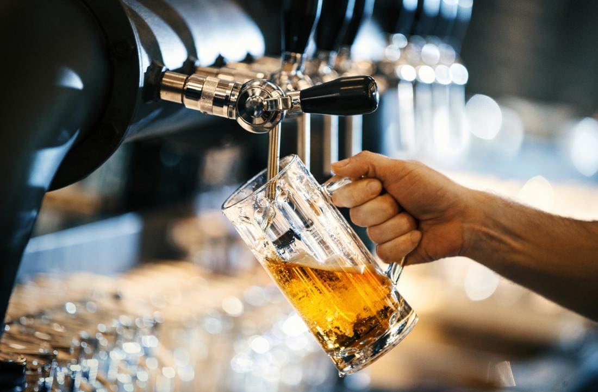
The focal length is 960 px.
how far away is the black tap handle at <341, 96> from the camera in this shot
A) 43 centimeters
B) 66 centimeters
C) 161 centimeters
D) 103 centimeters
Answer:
B
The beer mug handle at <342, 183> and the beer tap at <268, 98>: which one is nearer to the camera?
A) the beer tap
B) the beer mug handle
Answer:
A
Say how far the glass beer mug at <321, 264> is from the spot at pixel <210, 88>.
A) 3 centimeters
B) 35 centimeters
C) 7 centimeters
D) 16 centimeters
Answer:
D
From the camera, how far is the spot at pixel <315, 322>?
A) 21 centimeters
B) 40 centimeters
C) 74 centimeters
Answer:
C
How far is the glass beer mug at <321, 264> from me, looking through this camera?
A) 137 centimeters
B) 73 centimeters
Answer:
B
